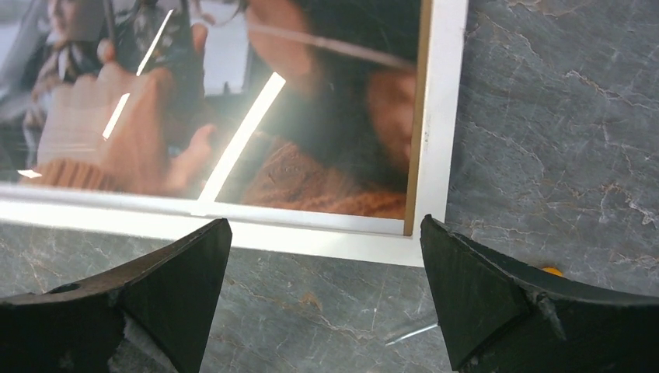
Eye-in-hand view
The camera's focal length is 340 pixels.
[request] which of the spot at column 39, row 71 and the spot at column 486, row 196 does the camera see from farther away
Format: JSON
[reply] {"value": "spot at column 39, row 71"}
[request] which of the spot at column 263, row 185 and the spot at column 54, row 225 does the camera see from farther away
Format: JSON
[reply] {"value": "spot at column 54, row 225"}
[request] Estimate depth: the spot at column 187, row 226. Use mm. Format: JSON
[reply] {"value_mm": 284}
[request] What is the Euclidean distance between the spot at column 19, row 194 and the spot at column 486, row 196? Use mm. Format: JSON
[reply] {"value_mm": 414}
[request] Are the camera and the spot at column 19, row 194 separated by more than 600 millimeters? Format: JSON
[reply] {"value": false}
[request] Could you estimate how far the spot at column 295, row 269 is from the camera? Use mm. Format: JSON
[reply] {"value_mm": 278}
